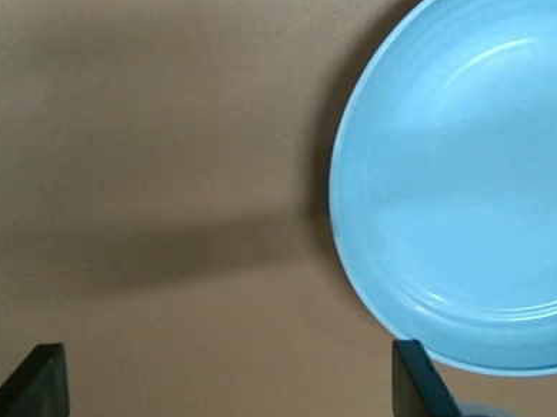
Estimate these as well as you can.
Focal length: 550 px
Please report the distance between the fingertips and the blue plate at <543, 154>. 176 millimetres
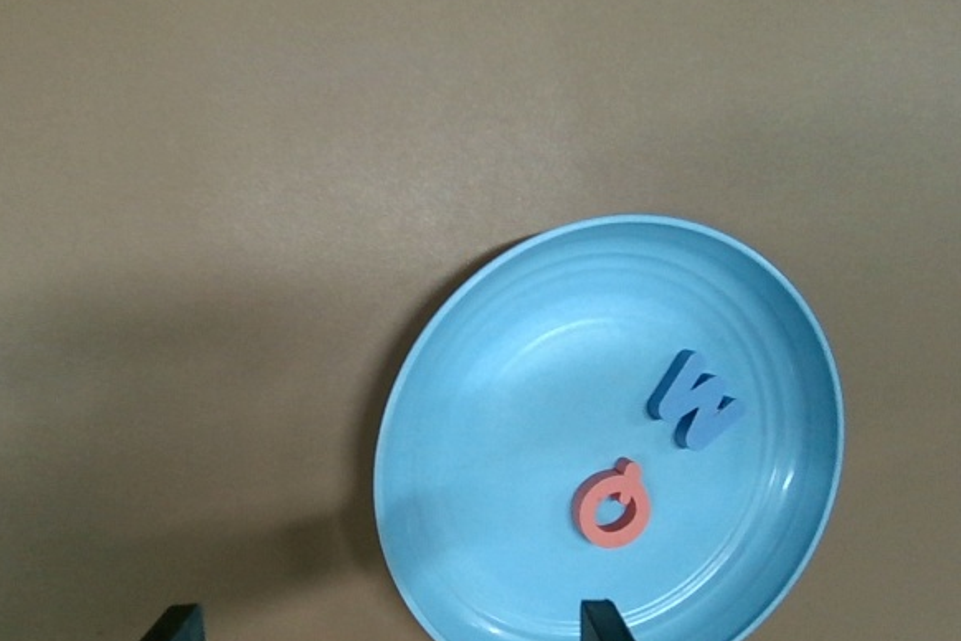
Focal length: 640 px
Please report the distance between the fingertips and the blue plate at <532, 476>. 117 millimetres
